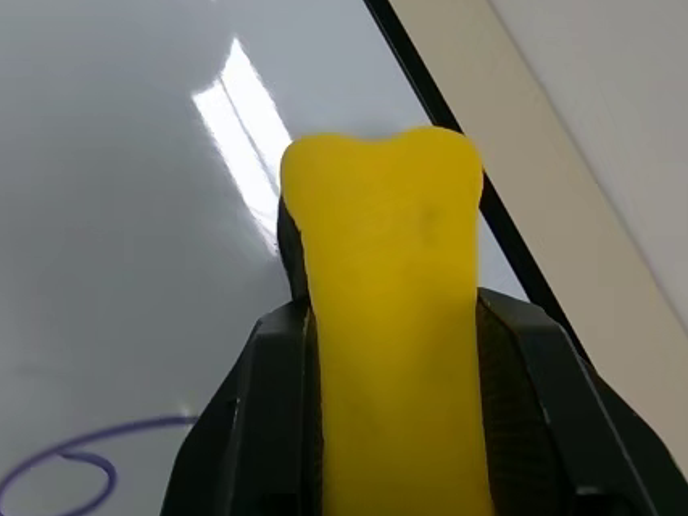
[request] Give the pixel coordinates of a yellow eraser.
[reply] (393, 357)
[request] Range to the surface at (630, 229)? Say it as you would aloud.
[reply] thirteen centimetres
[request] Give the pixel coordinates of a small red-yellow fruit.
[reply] not in frame
